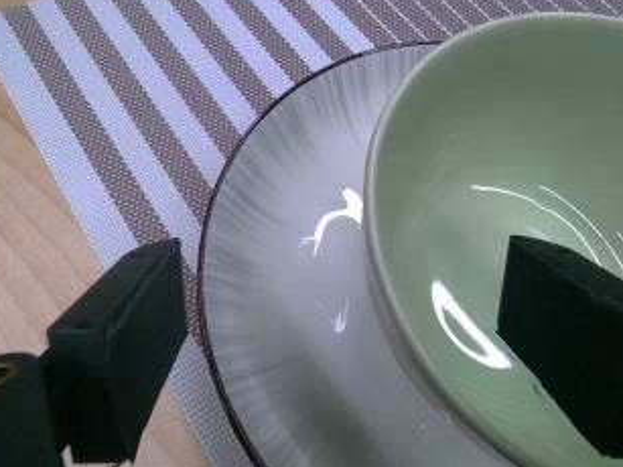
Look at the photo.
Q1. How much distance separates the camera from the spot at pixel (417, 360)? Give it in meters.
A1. Around 0.083 m

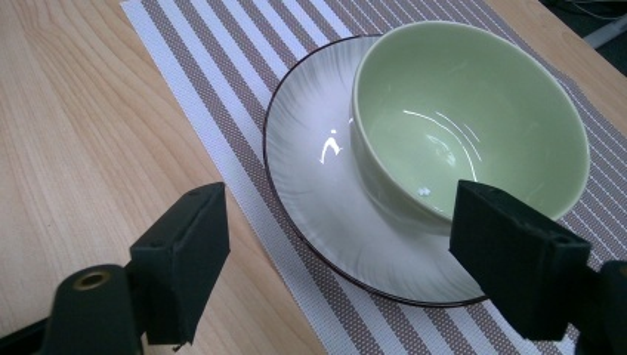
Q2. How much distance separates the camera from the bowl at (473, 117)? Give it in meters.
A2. Around 0.213 m

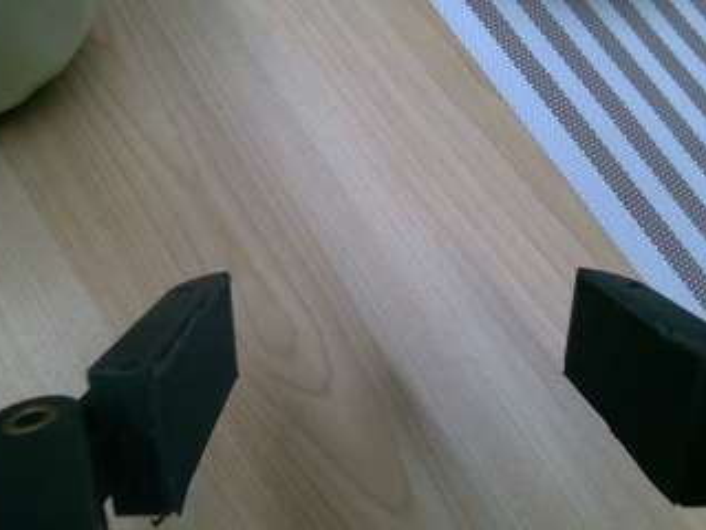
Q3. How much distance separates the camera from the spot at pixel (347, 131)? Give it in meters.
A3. Around 0.155 m

